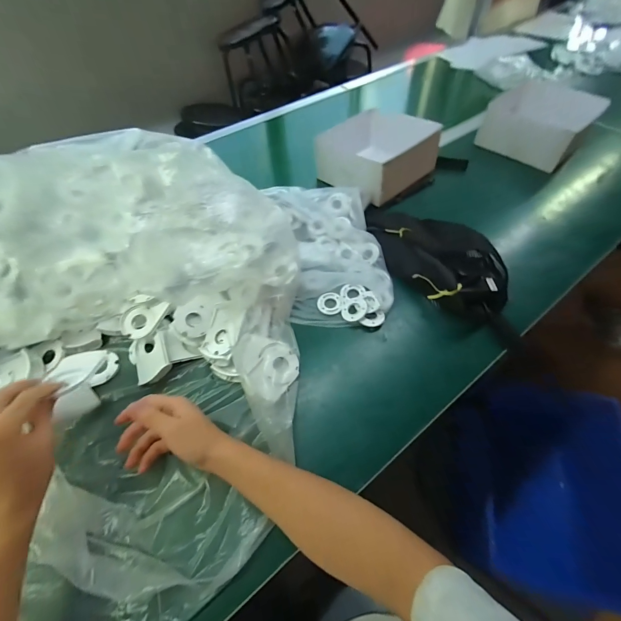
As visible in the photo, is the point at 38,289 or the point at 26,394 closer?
the point at 26,394

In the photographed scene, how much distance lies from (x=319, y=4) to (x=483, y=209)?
1.53 meters

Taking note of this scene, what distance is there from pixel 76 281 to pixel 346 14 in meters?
1.91

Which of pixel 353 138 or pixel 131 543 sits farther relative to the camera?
pixel 353 138

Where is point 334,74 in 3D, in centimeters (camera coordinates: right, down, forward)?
(12.7, -125.9, 159.7)

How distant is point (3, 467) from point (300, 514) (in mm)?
276

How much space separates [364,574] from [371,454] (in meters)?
0.14

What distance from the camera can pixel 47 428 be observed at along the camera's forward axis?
0.31m

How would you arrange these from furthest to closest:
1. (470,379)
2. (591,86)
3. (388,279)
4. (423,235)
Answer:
1. (591,86)
2. (423,235)
3. (388,279)
4. (470,379)

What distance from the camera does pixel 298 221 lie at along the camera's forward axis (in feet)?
2.01

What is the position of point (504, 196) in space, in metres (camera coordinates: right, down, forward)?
(0.529, -0.312, 0.817)

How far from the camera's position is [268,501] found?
0.32 metres

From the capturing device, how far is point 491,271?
506 millimetres

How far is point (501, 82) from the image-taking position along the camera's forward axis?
1017 millimetres

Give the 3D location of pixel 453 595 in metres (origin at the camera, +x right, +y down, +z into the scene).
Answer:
(0.115, 0.229, 0.241)

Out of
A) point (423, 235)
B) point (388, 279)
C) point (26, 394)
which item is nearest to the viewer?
point (26, 394)

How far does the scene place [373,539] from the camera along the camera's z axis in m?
0.28

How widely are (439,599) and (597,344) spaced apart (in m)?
1.24

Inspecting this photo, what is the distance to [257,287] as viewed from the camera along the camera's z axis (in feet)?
1.54

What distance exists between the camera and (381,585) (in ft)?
0.88

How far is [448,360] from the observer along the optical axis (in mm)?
458

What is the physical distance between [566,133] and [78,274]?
3.314ft

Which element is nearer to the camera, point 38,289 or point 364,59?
point 38,289
